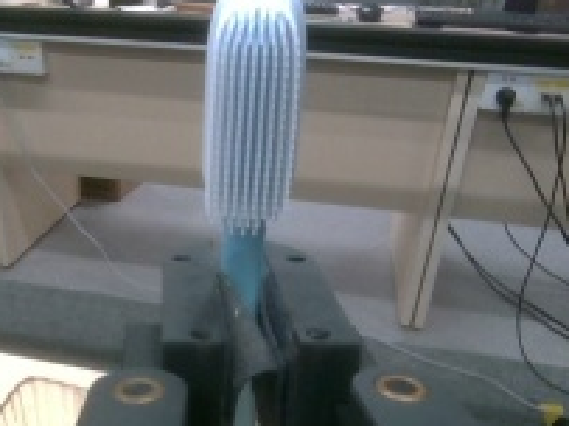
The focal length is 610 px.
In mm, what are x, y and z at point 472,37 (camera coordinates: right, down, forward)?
(255, -243, 926)

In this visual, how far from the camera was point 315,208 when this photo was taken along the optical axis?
7.543 ft

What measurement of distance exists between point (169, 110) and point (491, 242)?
1.19 meters

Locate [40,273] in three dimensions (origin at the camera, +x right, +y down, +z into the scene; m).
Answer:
(-0.707, 0.174, 1.677)

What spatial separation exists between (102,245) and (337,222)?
833 mm

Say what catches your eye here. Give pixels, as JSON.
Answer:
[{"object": "toothbrush", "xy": [253, 110]}]

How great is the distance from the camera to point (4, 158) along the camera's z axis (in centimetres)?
151.9

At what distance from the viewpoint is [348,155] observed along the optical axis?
145.9 centimetres

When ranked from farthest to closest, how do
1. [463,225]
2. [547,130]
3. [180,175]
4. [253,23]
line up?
[463,225], [180,175], [547,130], [253,23]

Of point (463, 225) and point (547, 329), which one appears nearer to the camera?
point (547, 329)

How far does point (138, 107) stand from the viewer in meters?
1.44

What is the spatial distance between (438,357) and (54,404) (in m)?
1.44

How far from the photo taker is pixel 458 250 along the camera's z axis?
2079 millimetres

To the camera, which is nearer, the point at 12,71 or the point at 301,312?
the point at 301,312

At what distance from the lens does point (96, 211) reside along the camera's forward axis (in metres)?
2.09

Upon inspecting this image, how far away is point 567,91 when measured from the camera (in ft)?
4.44

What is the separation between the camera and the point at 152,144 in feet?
4.83

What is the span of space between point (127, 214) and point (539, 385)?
4.391ft
